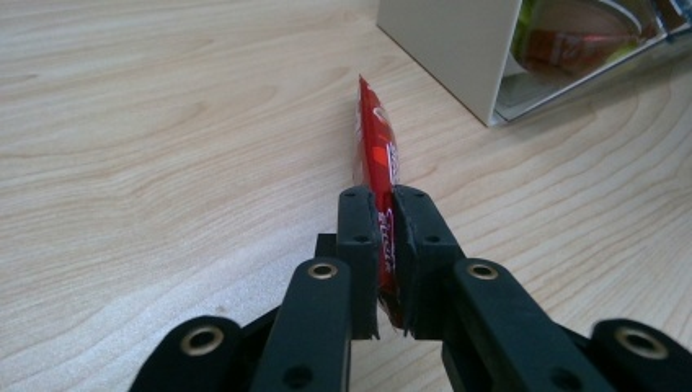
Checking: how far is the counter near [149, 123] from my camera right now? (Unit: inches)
~7.2in
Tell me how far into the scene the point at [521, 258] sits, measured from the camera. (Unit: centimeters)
~15.8cm
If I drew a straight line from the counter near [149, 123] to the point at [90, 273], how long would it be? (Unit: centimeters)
~8.4cm
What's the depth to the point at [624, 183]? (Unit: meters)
~0.193m
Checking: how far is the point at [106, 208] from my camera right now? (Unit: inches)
~6.0in
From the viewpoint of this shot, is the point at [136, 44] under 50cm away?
yes
